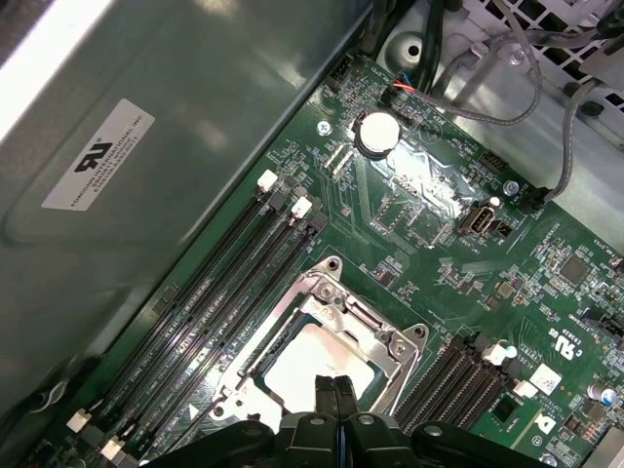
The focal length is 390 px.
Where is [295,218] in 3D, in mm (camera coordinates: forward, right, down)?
(186, -8, -10)

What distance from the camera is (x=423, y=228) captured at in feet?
0.647

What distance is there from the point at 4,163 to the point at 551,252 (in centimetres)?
22.1

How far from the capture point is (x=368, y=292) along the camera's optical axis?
0.644 ft

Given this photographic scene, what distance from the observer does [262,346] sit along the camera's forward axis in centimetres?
19.3

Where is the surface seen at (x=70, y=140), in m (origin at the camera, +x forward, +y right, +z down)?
(0.077, -0.049, -0.020)

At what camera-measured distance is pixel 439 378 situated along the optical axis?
19.2 cm

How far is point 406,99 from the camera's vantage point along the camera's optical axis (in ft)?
0.652

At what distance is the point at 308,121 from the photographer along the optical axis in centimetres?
19.8

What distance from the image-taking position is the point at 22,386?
0.148 metres

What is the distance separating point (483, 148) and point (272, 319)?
139mm

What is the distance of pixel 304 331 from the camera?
187 mm

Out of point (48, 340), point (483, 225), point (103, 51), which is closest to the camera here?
point (103, 51)

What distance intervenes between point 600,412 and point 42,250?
0.817ft

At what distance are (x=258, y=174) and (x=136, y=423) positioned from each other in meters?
0.139

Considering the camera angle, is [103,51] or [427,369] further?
[427,369]

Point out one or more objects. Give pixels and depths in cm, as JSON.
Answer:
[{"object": "cpu", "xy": [310, 356], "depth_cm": 18.7}, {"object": "cover", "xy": [382, 343], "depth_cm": 19.0}]

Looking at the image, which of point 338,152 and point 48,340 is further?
point 338,152
